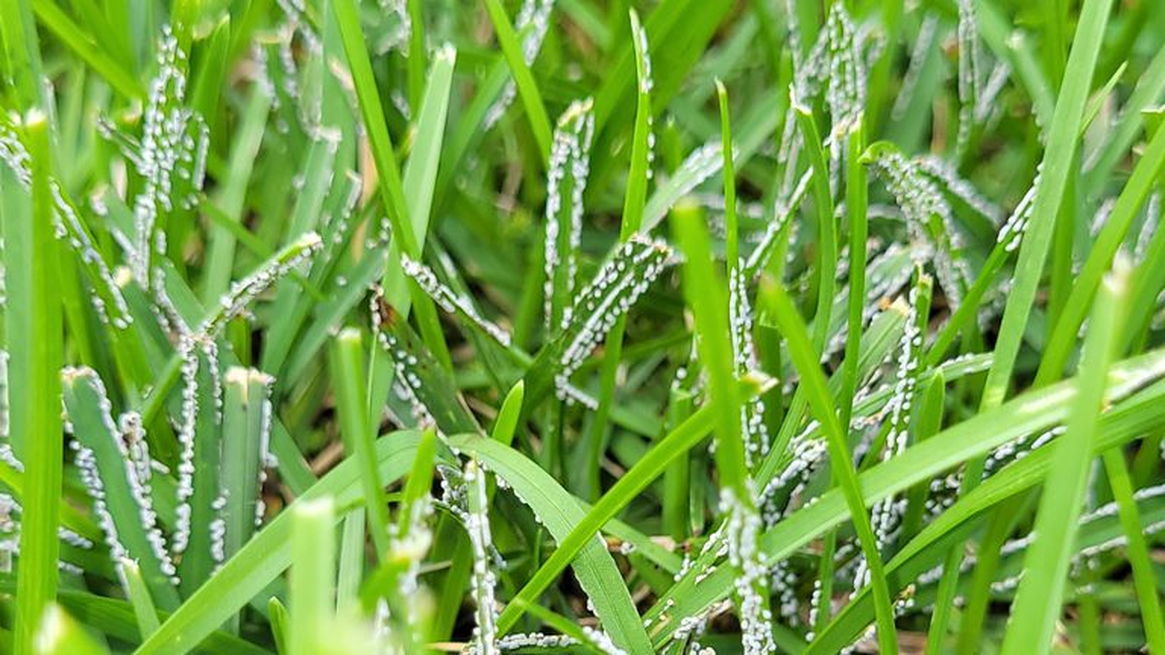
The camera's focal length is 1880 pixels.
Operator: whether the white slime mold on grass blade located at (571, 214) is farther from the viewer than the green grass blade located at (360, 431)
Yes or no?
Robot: Yes
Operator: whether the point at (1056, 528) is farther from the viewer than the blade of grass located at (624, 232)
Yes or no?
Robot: No
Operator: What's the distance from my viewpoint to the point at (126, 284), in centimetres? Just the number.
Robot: 17.2
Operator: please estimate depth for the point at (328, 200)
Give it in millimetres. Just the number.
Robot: 184
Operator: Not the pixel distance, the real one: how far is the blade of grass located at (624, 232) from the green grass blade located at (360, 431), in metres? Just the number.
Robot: 0.041
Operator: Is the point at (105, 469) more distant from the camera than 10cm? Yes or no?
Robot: Yes
